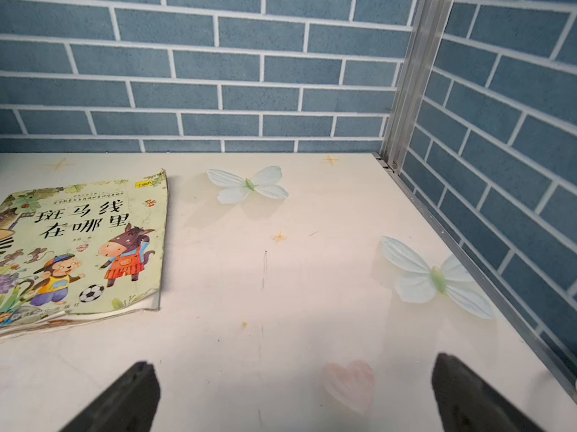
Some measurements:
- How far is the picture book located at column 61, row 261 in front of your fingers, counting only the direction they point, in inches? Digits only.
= 5.8
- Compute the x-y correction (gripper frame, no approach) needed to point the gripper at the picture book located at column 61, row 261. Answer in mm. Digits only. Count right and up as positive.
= (-205, -71)
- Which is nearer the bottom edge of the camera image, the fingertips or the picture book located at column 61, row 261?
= the fingertips
